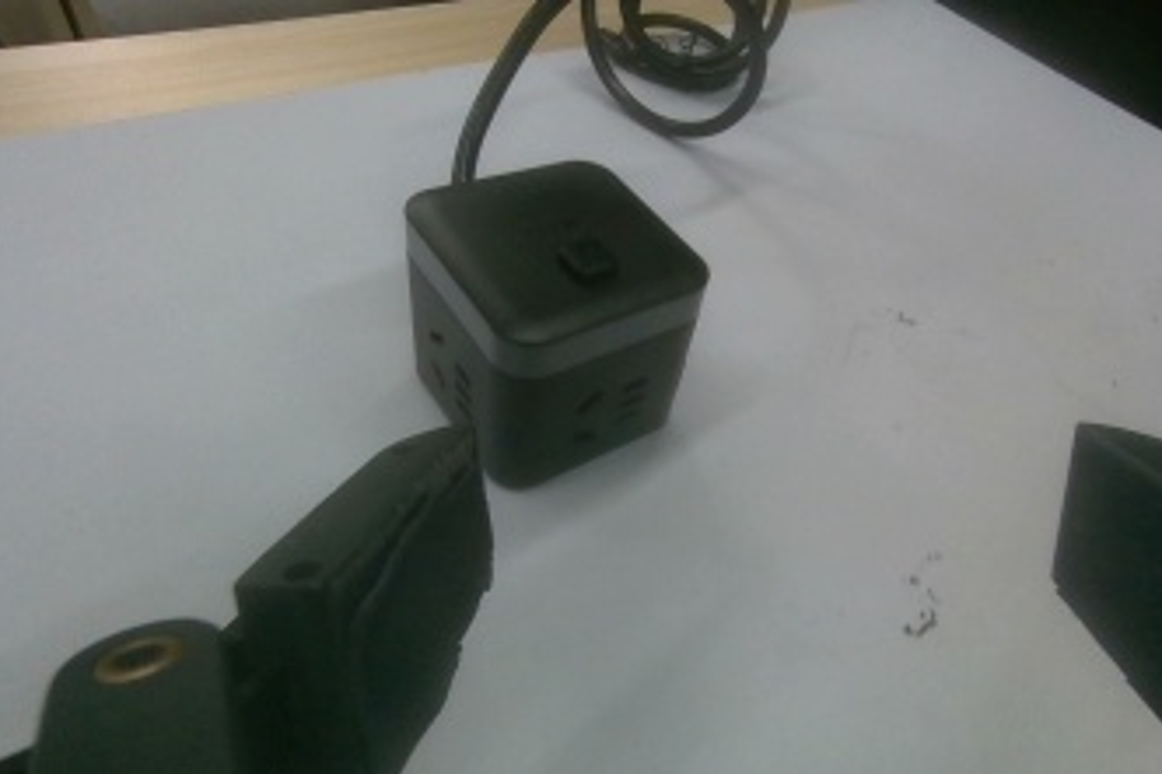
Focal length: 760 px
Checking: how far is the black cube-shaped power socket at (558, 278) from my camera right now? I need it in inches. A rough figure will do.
Approx. 7 in.
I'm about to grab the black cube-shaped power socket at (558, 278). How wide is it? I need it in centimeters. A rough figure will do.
Approx. 8 cm.
